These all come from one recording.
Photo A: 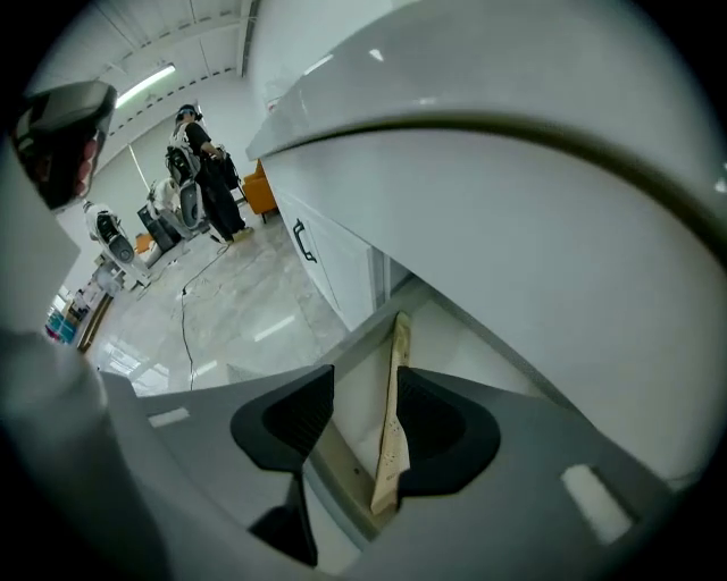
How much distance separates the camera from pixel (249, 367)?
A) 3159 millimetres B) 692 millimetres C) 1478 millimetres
B)
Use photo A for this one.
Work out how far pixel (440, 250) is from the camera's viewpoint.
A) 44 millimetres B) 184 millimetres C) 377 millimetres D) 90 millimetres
D)
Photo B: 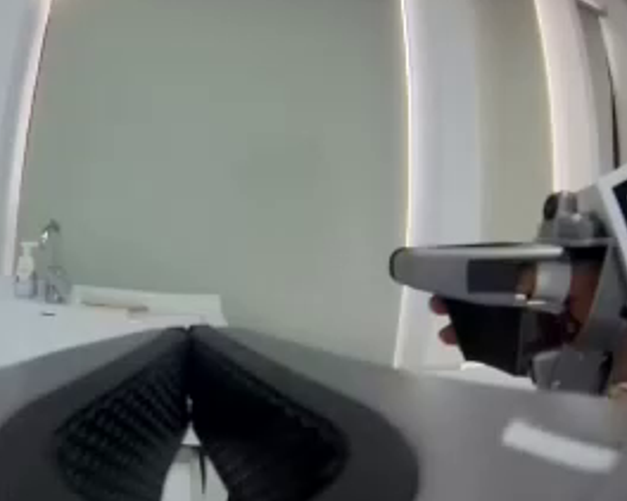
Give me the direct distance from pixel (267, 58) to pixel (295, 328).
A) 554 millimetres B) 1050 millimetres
B)
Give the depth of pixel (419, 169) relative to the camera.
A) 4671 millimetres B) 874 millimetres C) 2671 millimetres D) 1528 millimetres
D)
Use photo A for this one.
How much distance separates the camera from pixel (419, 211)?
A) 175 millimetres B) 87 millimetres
B)
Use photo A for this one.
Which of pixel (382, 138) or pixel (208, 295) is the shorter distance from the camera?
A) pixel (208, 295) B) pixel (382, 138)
B)
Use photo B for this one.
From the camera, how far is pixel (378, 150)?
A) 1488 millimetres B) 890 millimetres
A)
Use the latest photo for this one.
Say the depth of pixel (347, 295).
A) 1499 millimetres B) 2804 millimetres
A)
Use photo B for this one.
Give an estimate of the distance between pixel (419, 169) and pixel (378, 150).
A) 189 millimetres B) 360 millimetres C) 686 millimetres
A)
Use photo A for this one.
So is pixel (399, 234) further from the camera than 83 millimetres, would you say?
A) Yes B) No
A)
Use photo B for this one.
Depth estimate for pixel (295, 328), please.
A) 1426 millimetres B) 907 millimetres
A)
